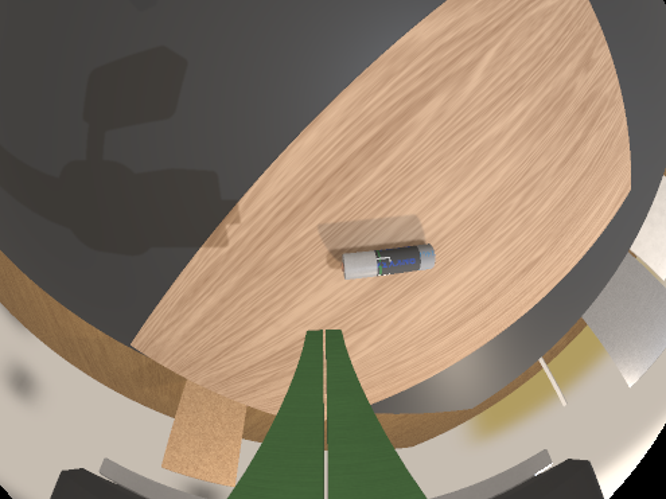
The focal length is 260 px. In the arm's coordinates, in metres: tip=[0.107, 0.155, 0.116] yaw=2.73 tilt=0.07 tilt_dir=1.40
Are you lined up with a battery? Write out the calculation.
Battery: pixel (388, 261)
Where the gripper would land: (318, 220)
Error right in the picture ~ 0.045 m
Error up in the picture ~ -0.025 m
Picture right, in the arm's axes = (cos(yaw), sin(yaw)) = (cos(2.73), sin(2.73)) = (-0.916, 0.400)
Picture up, in the arm's axes = (-sin(yaw), cos(yaw)) = (-0.400, -0.916)
Move = error right * picture right + error up * picture up = 0.045 * (-0.916, 0.400) + (-0.025) * (-0.400, -0.916) = (-0.031, 0.041) m
Target = tip + move = (0.107, 0.155) + (-0.031, 0.041) = (0.076, 0.196) m
Length of the move = sqrt((-0.031)**2 + 0.041**2) = 0.051 m
Lined up (within 0.02 m)? 0.051 >= 0.02, so no
